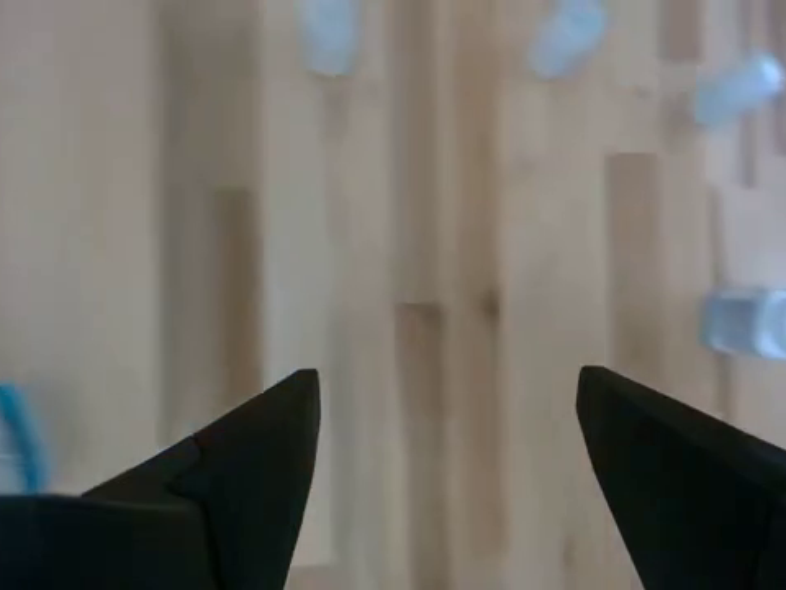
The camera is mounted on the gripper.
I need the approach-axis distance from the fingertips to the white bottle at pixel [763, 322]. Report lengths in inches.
About 9.5 in along the axis.
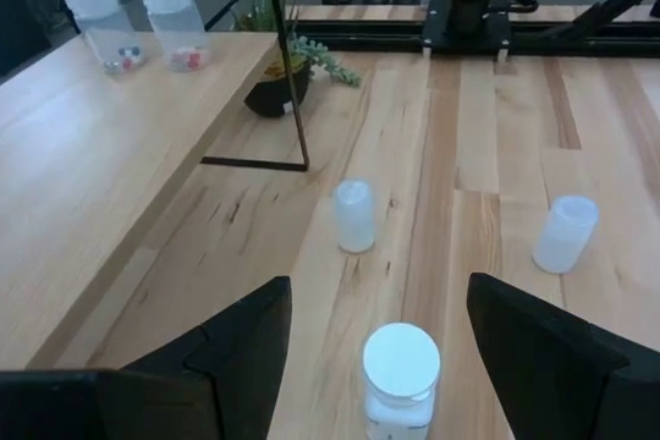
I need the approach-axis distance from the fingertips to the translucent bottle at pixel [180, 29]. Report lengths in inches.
About 8.7 in along the axis.
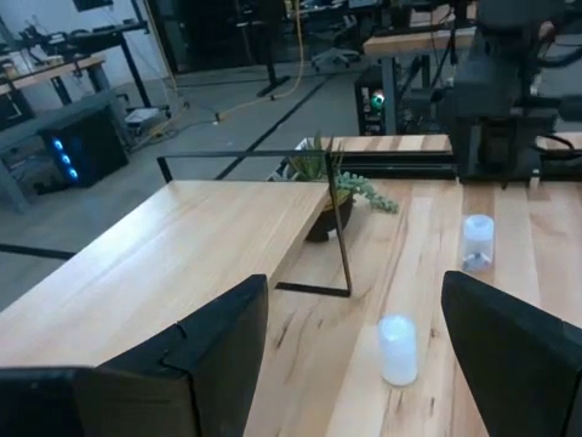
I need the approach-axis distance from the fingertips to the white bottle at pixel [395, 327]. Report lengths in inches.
About 7.5 in along the axis.
